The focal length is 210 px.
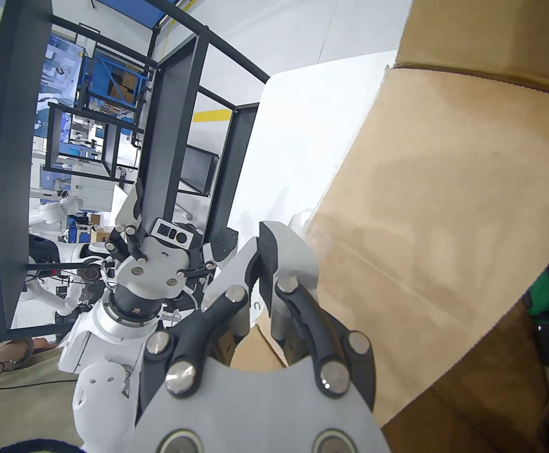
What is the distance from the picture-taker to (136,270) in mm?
218

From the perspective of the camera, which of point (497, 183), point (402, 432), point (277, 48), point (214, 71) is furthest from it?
point (214, 71)

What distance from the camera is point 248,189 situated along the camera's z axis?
47.5cm

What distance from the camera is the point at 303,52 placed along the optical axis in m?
1.176

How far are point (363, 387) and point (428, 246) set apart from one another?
0.090 m

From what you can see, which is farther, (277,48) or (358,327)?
(277,48)

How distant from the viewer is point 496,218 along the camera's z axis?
0.299ft

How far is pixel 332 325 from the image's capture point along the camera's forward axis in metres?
0.076

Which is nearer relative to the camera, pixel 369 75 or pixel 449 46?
pixel 449 46

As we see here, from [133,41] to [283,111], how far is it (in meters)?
3.453

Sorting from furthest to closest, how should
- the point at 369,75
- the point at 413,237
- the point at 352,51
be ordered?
1. the point at 352,51
2. the point at 369,75
3. the point at 413,237

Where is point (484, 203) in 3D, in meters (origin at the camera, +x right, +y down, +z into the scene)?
(0.104, -0.010, 0.094)

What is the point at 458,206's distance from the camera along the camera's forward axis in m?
0.102

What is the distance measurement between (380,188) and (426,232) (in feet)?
0.121

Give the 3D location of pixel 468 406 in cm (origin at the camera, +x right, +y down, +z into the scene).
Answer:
(20.6, 19.2, 19.1)

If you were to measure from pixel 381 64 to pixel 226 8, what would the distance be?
89.89 inches

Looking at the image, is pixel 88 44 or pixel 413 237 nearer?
pixel 413 237

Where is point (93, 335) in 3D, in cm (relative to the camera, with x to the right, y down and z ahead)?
(-21.1, 13.3, 23.4)

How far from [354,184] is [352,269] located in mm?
58

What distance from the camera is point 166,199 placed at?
50.6cm

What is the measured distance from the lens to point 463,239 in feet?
0.331

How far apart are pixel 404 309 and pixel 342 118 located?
303 millimetres

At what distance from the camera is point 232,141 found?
87.0 cm
